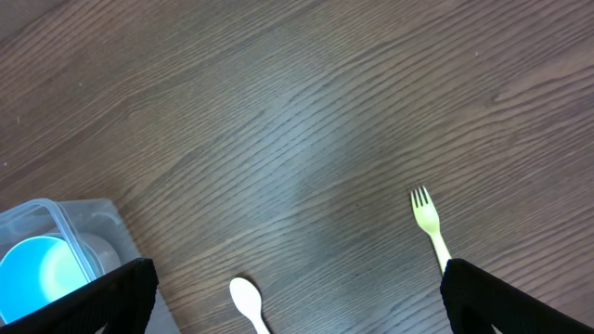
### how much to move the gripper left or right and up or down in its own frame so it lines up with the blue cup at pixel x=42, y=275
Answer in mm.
To line the gripper up with the blue cup at pixel x=42, y=275 in its own frame, it should move 314 mm left and 205 mm down.

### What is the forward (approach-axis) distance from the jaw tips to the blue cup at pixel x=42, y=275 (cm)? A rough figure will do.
The forward distance from the fingertips along the gripper's pointing direction to the blue cup at pixel x=42, y=275 is 21 cm.

